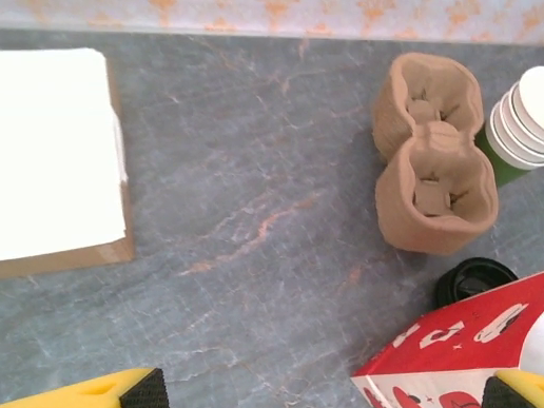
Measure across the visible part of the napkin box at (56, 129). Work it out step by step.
Real size ≈ 21.7 cm
Edge pixels: (55, 49), (60, 270)
Size in pixels = √((60 − 55)² + (270 − 49)²) = 221 px
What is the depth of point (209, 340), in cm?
40.5
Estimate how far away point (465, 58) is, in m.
0.642
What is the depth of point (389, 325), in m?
0.455
